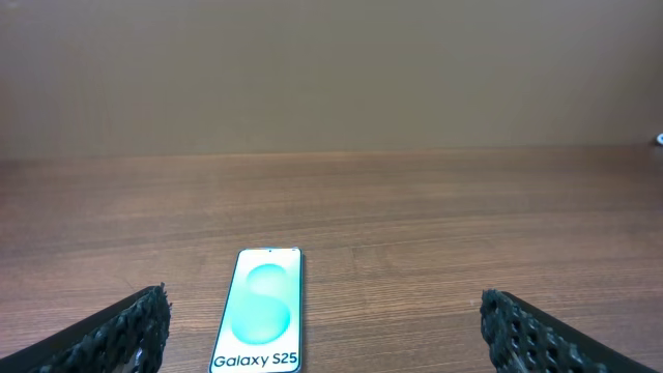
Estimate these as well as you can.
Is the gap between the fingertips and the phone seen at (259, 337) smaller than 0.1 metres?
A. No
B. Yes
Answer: A. No
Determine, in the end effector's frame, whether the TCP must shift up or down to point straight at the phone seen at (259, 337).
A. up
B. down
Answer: B. down
